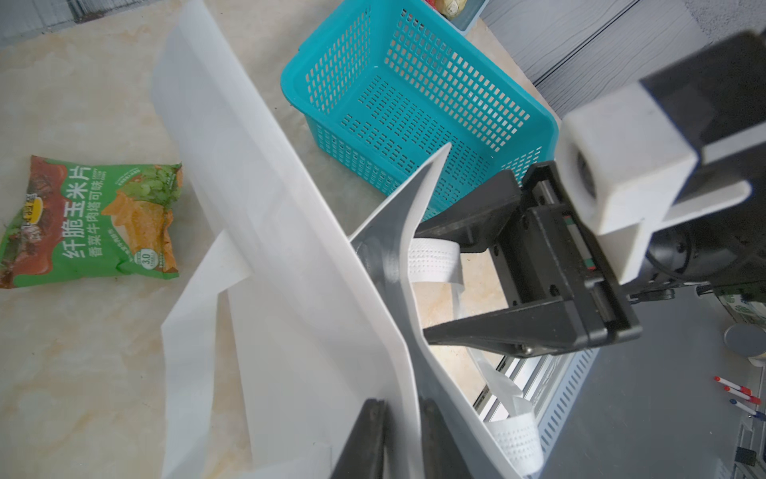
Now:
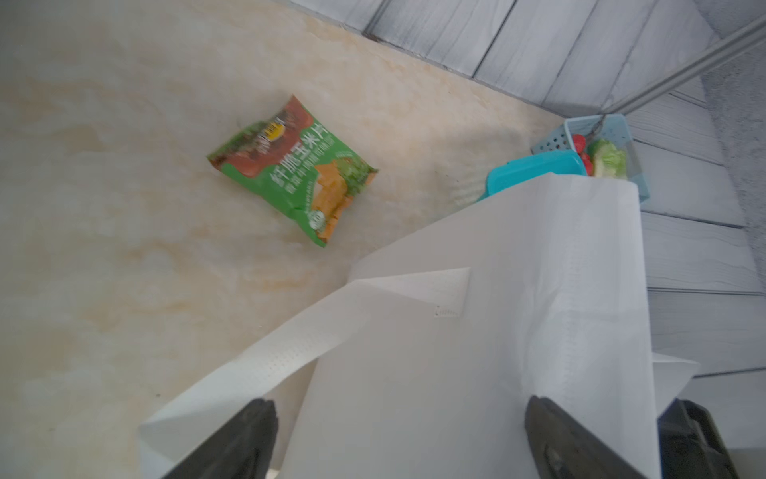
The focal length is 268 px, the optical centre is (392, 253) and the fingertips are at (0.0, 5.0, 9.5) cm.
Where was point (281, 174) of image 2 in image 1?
[74, 245]
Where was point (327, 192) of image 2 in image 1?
[134, 226]
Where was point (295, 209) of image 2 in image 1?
[120, 265]
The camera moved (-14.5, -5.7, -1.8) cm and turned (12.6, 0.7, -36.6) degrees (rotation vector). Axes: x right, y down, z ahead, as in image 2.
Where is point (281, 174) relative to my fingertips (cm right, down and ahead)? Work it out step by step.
Match in image 1: (74, 245)
Lens distortion: small
Corrected for the turn = (74, 245) rotated by (-12.6, -0.7, 36.6) degrees = (133, 119)
Shift in x = 133 - 281 = -148 px
Pixels from centre = 133 - 392 = -259 px
Depth = (focal length · move right - pixels from centre · move ahead) / shift = (268 · (-14.5) - (-259) · (-1.8)) / (-148) = (-3886 - 466.2) / (-148) = -4352.2 / (-148) = 29.4 cm
Right of the camera ≈ -12.2 cm
Down from the camera ≈ -8.2 cm
Offset = (right, down, depth) - fingertips = (-12.2, -8.2, 29.4) - (0.0, 5.0, 9.5) = (-12.2, -13.2, 19.9) cm
Between the fingers? no
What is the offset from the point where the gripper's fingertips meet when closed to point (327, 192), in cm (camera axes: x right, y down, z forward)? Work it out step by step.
Match in image 1: (134, 226)
Lens distortion: small
Corrected for the turn = (134, 226) rotated by (-12.6, -0.7, 36.6) degrees = (190, 139)
Shift in x = 190 - 327 = -137 px
Pixels from centre = 190 - 392 = -202 px
Depth = (focal length · move right - pixels from centre · move ahead) / shift = (268 · (-14.5) - (-202) · (-1.8)) / (-137) = (-3886 - 363.6) / (-137) = -4249.6 / (-137) = 31.0 cm
Right of the camera ≈ -7.5 cm
Down from the camera ≈ -6.7 cm
Offset = (right, down, depth) - fingertips = (-7.5, -6.7, 31.0) - (0.0, 5.0, 9.5) = (-7.5, -11.7, 21.5) cm
Between the fingers? no
